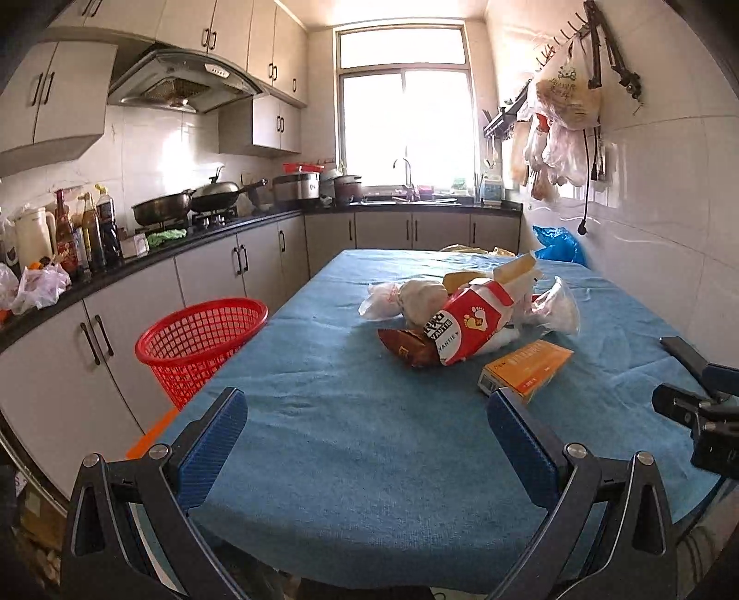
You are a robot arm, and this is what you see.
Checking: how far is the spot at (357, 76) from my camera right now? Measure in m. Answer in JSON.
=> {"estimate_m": 1.89}
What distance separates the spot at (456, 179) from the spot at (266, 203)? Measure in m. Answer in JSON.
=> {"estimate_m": 1.49}
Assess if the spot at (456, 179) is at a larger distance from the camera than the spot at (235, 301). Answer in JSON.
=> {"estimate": true}
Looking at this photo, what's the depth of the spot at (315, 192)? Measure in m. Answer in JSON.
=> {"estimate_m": 1.82}
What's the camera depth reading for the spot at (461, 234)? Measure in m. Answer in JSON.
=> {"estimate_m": 1.67}
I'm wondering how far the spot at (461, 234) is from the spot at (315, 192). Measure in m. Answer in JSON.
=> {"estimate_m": 1.02}
